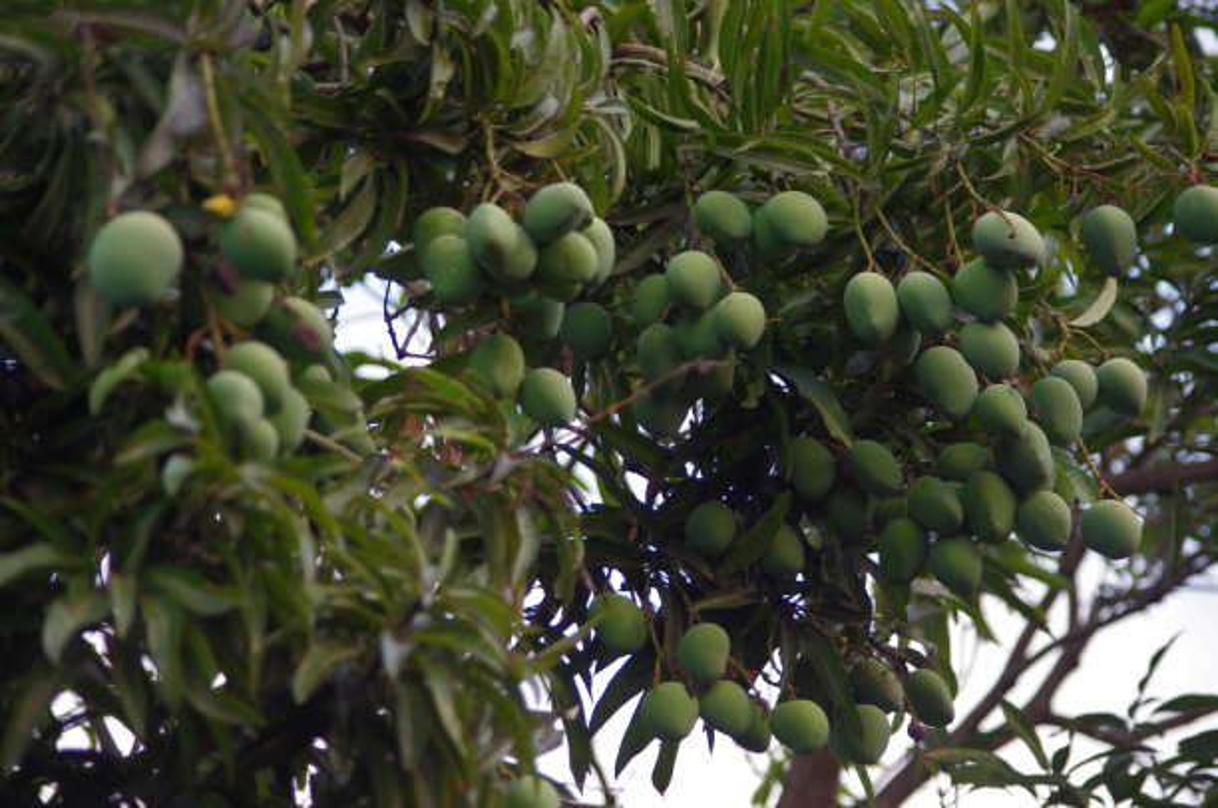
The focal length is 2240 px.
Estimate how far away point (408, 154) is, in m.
2.41
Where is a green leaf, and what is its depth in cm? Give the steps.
Pixel: (820, 401)
Endpoints: (781, 363), (852, 442)
Span in pixels = sqrt((852 - 781)^2 + (442 - 363)^2) = 106 px
Physical span ≈ 11.7 cm
Depth = focal length * physical span / span in pixels = 2240 * 11.7 / 106 = 247.2 cm
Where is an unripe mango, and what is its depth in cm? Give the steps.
Pixel: (134, 259)
Endpoints: (102, 297), (168, 221)
Span in pixels = sqrt((168 - 102)^2 + (297 - 221)^2) = 101 px
Physical span ≈ 8.4 cm
Depth = focal length * physical span / span in pixels = 2240 * 8.4 / 101 = 186.3 cm
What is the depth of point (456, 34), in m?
2.30
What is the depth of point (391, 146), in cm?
238.0
